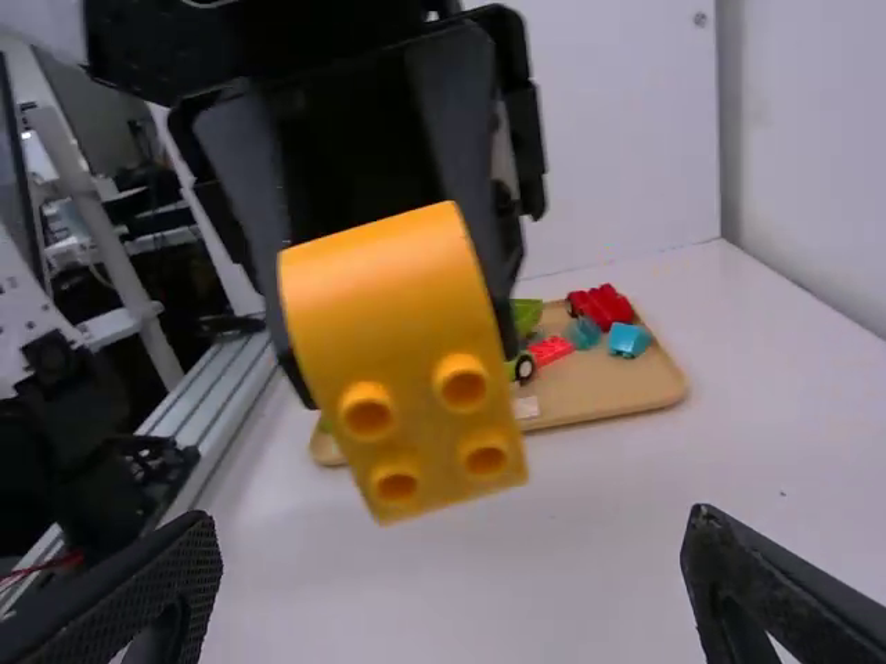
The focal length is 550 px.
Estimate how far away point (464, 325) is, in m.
0.085
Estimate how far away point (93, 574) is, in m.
0.069
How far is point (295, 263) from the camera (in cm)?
9.0
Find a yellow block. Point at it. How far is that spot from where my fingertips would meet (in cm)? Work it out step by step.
Where the fingertips would meet: at (448, 537), depth ≈ 9.5 cm
Yellow block: at (392, 325), depth ≈ 8.5 cm
Ahead = object depth - fingertip depth = 8.5 - 9.5 = -1.0 cm
Right of the fingertips ≈ -0.9 cm
Down from the fingertips ≈ -3.7 cm
Total distance = √(ahead² + right² + down²) = √((-1.0)² + (-0.9)² + (-3.7)²) = 3.9 cm
